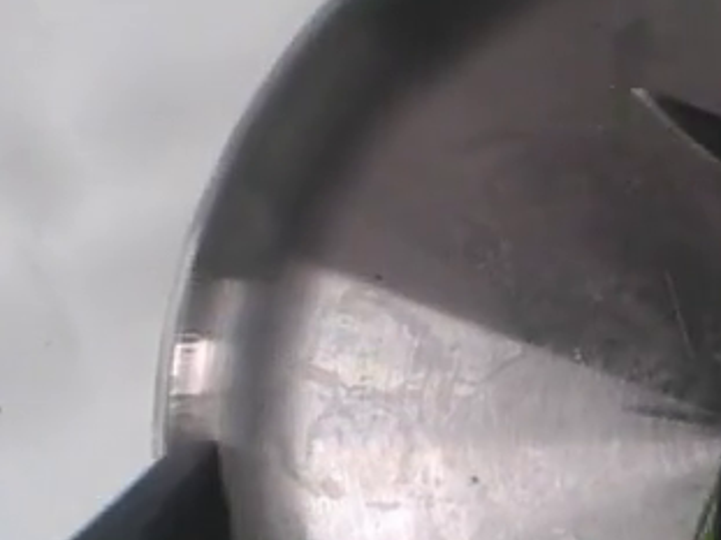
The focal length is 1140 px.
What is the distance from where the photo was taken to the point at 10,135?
26.8 centimetres

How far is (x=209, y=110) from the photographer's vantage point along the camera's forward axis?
0.839ft

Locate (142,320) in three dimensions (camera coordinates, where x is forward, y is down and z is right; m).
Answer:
(0.261, 0.011, -0.048)

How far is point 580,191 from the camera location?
23.6 cm

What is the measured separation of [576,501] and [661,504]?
0.018m

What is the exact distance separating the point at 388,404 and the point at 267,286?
0.037m

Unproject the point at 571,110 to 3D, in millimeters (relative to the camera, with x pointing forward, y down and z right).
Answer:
(234, -33, 44)

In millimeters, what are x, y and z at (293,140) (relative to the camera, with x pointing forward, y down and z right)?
(246, -28, -14)

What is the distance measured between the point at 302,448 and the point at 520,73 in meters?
0.093

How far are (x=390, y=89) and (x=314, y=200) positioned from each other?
0.029m

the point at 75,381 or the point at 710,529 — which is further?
the point at 75,381

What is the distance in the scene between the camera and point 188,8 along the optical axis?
0.257 metres

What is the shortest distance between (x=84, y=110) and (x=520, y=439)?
12.2cm

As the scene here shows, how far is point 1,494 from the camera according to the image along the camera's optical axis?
10.65 inches

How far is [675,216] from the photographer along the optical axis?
23.1 cm

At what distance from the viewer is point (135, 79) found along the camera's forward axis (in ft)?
0.854

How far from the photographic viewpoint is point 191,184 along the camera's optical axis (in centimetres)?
25.7

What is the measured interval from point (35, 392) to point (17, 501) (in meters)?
0.025

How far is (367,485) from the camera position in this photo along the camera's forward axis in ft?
0.812
